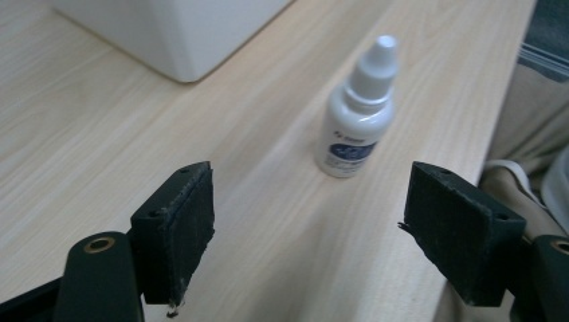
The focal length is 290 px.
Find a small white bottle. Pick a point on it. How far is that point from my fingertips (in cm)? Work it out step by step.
Where the fingertips would meet: pixel (309, 180), depth ~ 11.4 cm
Small white bottle: pixel (358, 117), depth ~ 12.6 cm
Forward = object depth - fingertip depth = 12.6 - 11.4 = 1.2 cm
Right of the fingertips ~ 2.2 cm
Down from the fingertips ~ -2.6 cm
Straight-line distance = sqrt(forward**2 + right**2 + down**2) = sqrt(1.2**2 + 2.2**2 + (-2.6)**2) = 3.6 cm
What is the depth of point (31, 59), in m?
0.203
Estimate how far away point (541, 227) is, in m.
0.244
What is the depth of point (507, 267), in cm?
6.7
